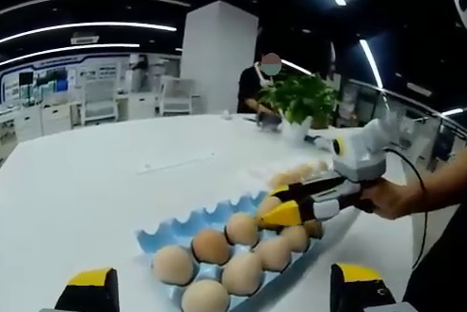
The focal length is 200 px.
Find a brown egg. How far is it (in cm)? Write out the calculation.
Pixel: (209, 243)
Edges: (192, 246), (229, 246)
Apparent size = 229 − 192 = 37 px
Real size ≈ 4.1 cm
Depth = focal length × real size ÷ apparent size = 200 × 4.1 ÷ 37 = 22.2 cm
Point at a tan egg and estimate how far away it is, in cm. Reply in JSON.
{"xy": [205, 300], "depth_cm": 14.6}
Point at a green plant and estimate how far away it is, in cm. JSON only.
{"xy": [299, 96], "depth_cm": 77.1}
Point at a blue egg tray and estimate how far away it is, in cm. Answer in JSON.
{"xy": [173, 231], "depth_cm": 25.2}
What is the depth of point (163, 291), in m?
0.19
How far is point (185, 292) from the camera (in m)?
0.16
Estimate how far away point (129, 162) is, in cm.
48.7
